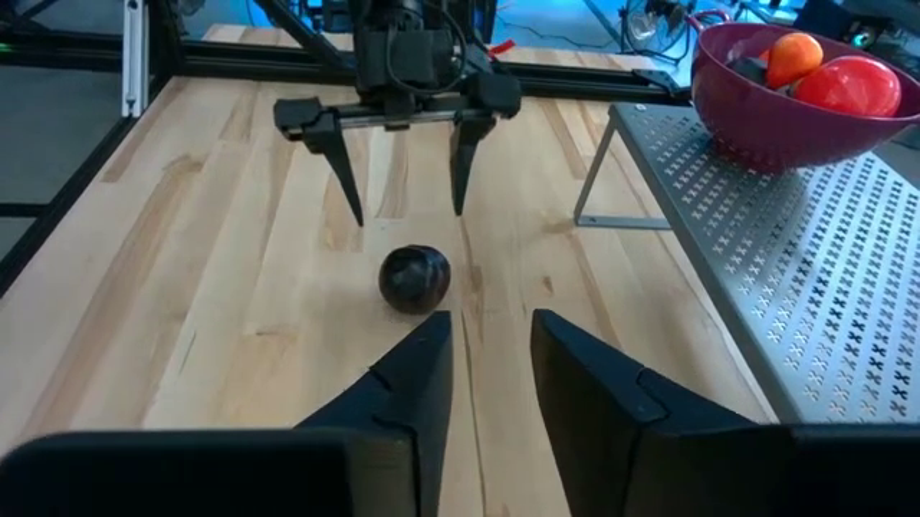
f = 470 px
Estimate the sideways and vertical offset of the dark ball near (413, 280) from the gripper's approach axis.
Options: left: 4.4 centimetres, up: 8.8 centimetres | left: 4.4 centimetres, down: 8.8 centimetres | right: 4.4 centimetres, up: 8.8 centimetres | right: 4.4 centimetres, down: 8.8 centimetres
left: 4.4 centimetres, down: 8.8 centimetres
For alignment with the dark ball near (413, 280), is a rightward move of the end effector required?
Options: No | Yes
No
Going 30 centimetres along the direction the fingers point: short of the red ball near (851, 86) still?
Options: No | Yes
No
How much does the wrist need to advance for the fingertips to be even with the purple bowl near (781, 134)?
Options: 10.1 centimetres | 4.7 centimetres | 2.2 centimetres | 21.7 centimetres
21.7 centimetres
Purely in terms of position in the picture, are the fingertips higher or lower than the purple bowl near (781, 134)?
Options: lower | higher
lower
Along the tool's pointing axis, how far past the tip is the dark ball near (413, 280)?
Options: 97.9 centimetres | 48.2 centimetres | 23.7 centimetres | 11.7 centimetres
23.7 centimetres
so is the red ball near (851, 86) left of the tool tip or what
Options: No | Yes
No
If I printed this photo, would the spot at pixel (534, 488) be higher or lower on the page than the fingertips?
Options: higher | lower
lower
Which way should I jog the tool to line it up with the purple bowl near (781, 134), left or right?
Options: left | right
right
